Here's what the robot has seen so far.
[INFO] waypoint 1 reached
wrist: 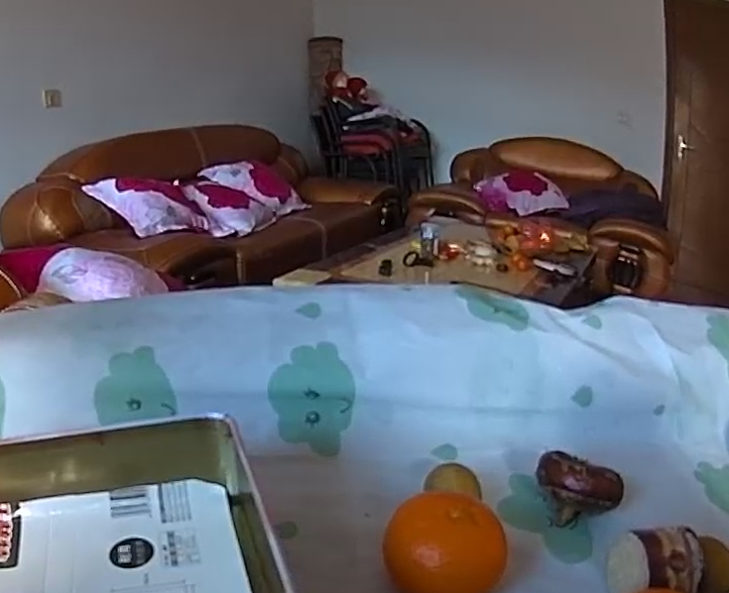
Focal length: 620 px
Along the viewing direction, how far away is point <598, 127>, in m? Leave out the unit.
4.05
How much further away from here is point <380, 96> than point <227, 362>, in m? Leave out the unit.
4.23
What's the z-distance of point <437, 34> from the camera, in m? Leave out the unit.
4.28
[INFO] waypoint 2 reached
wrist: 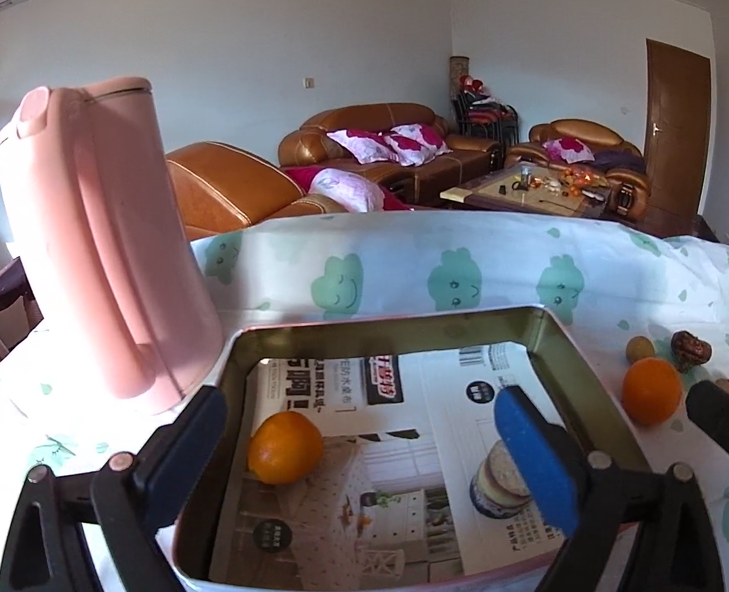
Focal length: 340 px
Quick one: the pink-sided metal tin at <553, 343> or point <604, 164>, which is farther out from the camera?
point <604, 164>
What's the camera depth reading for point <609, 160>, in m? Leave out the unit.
2.58
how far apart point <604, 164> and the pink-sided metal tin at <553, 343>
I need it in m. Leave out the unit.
3.55
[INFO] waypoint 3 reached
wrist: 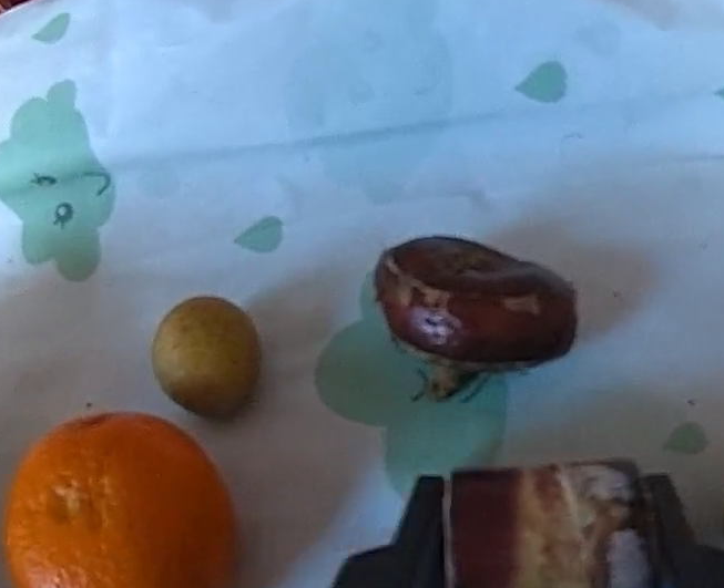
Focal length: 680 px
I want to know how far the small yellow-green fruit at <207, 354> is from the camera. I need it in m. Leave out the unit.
0.15
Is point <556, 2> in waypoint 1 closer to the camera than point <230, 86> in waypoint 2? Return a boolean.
false
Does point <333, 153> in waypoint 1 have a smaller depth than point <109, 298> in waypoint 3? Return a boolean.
false
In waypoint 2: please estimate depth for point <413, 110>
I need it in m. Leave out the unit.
3.08
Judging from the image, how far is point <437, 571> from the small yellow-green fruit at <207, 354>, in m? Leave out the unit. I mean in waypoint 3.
0.07
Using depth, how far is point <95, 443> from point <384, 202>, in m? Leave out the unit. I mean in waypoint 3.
0.11
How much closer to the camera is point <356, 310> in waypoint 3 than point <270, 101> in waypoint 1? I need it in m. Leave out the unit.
3.92
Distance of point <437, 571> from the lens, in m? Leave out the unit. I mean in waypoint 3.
0.10
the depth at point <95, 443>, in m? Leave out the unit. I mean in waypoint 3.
0.11
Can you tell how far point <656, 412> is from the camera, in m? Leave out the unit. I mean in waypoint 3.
0.13
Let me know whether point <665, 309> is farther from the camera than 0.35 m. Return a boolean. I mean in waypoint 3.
false
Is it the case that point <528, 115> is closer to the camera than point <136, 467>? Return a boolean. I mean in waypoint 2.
false
